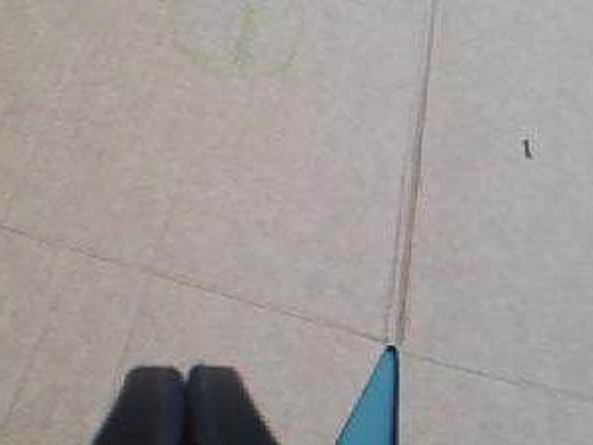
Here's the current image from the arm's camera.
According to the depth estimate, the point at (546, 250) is 296 millimeters from the camera.
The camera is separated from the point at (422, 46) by 346 millimeters.
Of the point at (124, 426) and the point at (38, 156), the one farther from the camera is the point at (38, 156).
